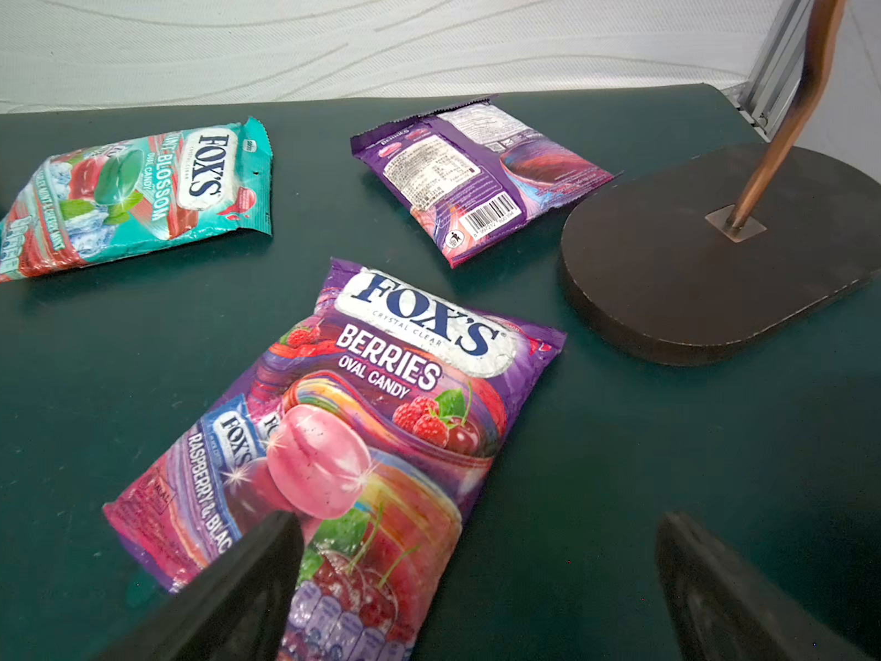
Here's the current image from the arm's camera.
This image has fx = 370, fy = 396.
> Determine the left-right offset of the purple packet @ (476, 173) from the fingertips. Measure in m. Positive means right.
0.002
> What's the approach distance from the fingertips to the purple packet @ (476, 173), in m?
0.223
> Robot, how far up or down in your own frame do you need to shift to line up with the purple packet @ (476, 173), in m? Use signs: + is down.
-0.059
